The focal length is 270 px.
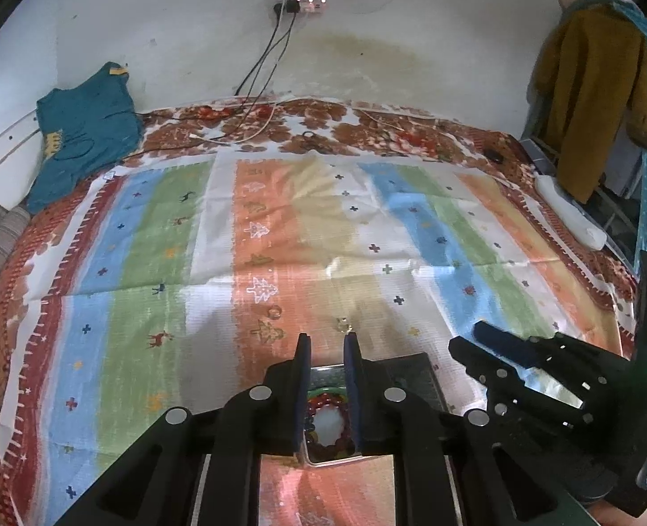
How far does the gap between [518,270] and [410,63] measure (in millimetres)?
844

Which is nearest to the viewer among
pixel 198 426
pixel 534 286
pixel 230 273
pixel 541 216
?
pixel 198 426

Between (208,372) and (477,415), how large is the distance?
0.918ft

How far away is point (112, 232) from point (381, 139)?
797mm

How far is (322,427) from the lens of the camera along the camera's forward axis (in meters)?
0.250

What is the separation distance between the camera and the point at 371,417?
69mm

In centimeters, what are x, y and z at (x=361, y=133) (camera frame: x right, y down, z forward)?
(12.0, -41.9, 81.3)

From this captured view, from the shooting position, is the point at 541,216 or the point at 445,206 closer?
the point at 445,206

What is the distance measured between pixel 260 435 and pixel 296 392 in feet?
0.064

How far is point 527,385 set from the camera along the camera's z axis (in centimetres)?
29.2

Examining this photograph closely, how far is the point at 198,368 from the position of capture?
0.269 m

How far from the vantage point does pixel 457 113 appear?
96.5 cm

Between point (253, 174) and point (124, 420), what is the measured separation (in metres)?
0.520

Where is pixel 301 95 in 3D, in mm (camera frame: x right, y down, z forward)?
(-82, -617, 869)

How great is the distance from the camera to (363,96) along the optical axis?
90.0 cm

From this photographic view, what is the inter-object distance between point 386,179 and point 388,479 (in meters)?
0.616

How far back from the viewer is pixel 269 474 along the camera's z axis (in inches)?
7.81

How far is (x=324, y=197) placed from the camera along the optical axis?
1.784ft

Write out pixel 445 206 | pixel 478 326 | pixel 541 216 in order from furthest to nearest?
pixel 541 216
pixel 445 206
pixel 478 326

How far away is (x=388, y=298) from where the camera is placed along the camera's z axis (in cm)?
38.6

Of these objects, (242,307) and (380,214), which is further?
(380,214)

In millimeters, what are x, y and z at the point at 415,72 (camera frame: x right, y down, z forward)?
(353, -745, 831)

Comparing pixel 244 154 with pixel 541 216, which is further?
pixel 541 216
